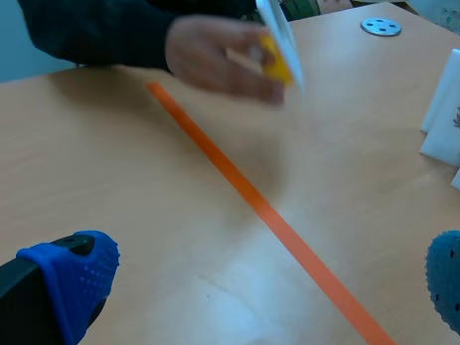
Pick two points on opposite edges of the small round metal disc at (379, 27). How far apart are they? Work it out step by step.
Physical span ≈ 7.0 cm
Endpoints: (362, 27), (400, 27)
Span in the image = 400 - 362 = 38 px
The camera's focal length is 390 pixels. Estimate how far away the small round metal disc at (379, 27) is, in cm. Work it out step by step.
Distance = focal length * physical span / span in the image = 390 * 7.0 / 38 = 71.8 cm
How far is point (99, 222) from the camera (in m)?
0.38
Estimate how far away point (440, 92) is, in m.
0.46
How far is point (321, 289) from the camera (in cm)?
33.7
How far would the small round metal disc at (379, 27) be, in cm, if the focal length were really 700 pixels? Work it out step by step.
Distance = focal length * physical span / span in the image = 700 * 7.0 / 38 = 128.9 cm
